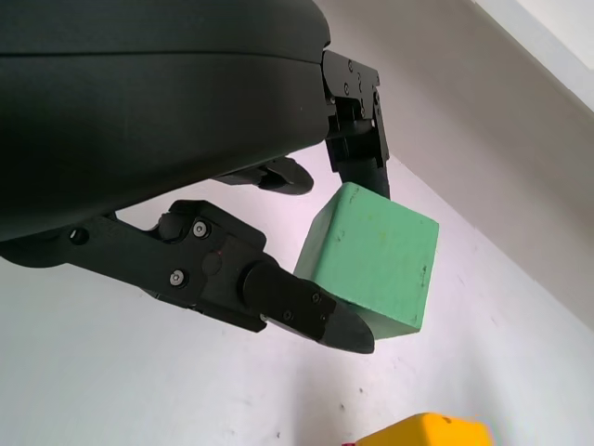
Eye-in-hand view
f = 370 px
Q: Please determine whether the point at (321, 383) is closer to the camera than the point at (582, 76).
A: Yes.
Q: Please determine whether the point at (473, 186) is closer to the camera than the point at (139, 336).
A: No.
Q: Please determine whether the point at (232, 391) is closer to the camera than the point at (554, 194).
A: Yes.
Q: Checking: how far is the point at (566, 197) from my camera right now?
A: About 53.9 cm.
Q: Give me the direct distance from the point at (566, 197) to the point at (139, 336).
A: About 60.3 cm.
